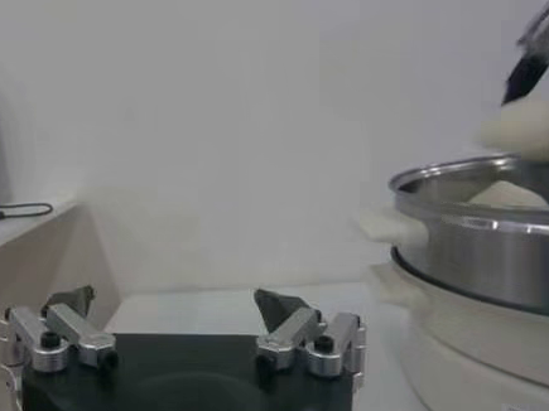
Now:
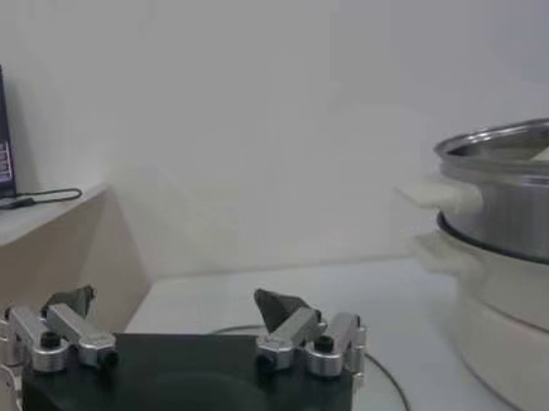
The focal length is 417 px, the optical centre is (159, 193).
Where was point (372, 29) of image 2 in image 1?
[341, 60]
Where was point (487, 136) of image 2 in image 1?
[438, 171]
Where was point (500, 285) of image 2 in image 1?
[443, 318]
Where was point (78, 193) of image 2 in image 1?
[49, 208]
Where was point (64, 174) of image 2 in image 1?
[36, 188]
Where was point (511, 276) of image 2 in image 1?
[453, 310]
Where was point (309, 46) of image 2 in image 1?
[281, 72]
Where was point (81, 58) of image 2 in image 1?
[58, 73]
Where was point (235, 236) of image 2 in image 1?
[205, 254]
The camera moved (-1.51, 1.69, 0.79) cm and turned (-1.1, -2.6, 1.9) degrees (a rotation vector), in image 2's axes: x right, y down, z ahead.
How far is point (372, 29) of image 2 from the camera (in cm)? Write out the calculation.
Match in image 1: (341, 60)
Lens distortion: small
Without the rotation = (341, 60) rotated by (1.1, 2.6, -1.9) degrees = (360, 42)
Disparity in y = 42 - 29 = 13 px
Pixels from centre = 42 - 193 = -151 px
Depth = (focal length · move down - pixels from centre · move ahead) / disparity = (417 · 1.69 - (-151) · 0.79) / 13 = (704.73 - (-119.29)) / 13 = 824.02 / 13 = 63.4 cm
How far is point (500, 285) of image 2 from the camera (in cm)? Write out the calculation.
Match in image 1: (443, 318)
Lens distortion: small
Without the rotation = (443, 318) rotated by (1.1, 2.6, -1.9) degrees = (474, 303)
Disparity in x = 474 - 500 = -26 px
Pixels from centre = 474 - 159 = 315 px
Depth = (focal length · move right - pixels from centre · move ahead) / disparity = (417 · (-1.51) - 315 · 0.79) / (-26) = (-629.67 - 248.85) / (-26) = -878.52 / (-26) = 33.8 cm
